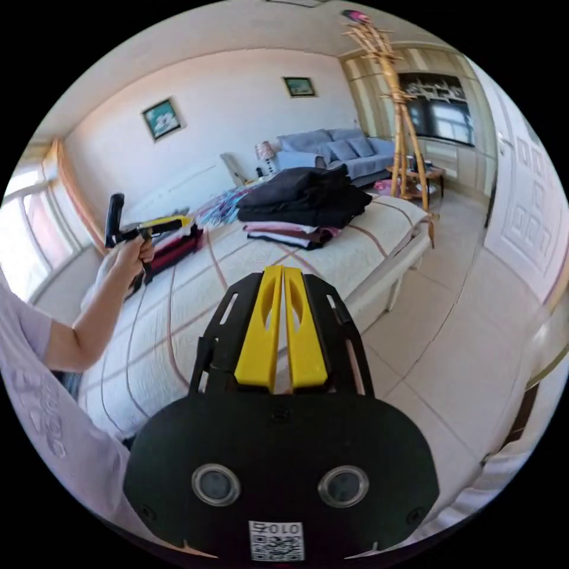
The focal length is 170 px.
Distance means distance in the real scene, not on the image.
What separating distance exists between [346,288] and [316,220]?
15.5 centimetres

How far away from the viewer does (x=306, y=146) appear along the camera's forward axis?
70.30 inches

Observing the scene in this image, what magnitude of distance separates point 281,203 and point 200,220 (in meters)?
0.73

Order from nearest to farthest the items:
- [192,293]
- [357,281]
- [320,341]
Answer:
[320,341], [357,281], [192,293]

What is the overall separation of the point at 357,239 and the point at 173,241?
64.5 cm

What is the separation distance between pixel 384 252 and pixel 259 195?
1.157ft

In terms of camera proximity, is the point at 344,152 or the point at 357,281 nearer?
the point at 357,281

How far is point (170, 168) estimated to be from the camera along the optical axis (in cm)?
139.6

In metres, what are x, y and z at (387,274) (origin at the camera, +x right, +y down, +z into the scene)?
(0.284, -0.039, 0.405)

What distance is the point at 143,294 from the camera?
1.800 feet

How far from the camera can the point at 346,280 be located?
337 millimetres

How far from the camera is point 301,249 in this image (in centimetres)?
39.7

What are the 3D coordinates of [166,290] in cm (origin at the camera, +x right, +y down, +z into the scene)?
(-40.4, 0.6, 48.4)

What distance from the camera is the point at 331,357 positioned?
66 mm

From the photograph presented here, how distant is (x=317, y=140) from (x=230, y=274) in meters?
2.61

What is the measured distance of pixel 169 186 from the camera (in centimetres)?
150.3

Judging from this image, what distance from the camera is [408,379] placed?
0.54 m

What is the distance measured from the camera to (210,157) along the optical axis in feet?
5.09

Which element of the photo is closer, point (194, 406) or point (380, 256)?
point (194, 406)

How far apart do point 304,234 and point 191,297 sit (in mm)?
334

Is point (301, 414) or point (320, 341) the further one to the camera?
point (320, 341)

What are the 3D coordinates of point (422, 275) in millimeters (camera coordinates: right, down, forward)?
(902, -90, 859)

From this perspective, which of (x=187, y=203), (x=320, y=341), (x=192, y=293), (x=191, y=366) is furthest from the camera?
(x=187, y=203)
